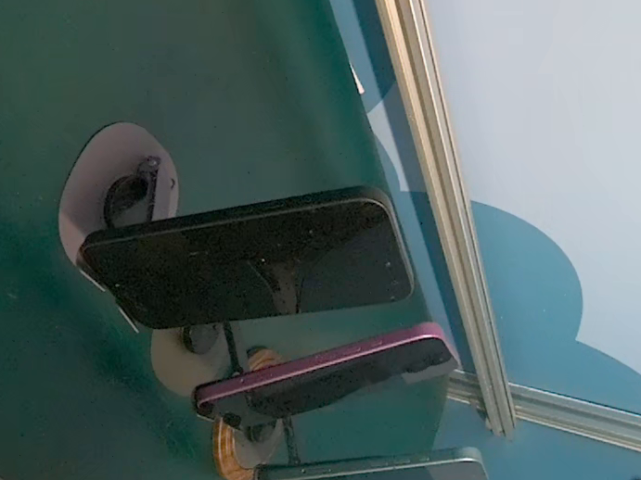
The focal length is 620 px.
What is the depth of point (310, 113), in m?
0.527
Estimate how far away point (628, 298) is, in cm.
68.5
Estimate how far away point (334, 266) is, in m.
0.275
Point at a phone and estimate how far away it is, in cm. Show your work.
Position in the image: (293, 255)
Opposite edges: (101, 286), (401, 240)
Size in pixels = √((401 - 101)² + (286 - 240)²) = 304 px
True size ≈ 14.5 cm
Distance from the camera = focal length × true size / size in pixels = 620 × 14.5 / 304 = 29.6 cm
